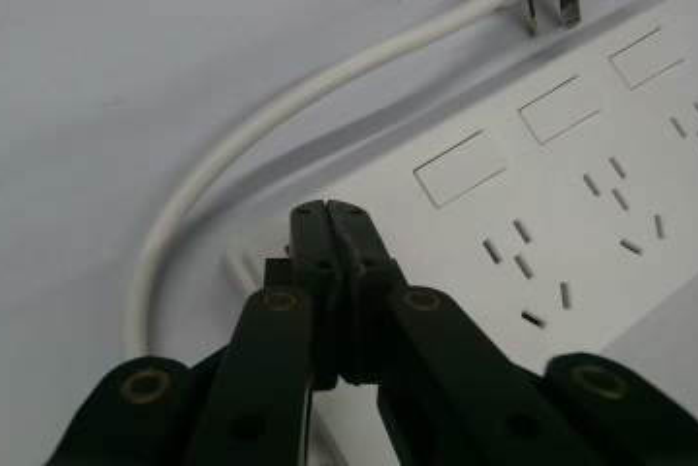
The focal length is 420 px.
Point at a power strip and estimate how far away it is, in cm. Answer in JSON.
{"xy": [534, 206], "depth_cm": 13.1}
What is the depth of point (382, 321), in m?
0.076
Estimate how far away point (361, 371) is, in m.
0.079
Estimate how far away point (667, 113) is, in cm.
14.4
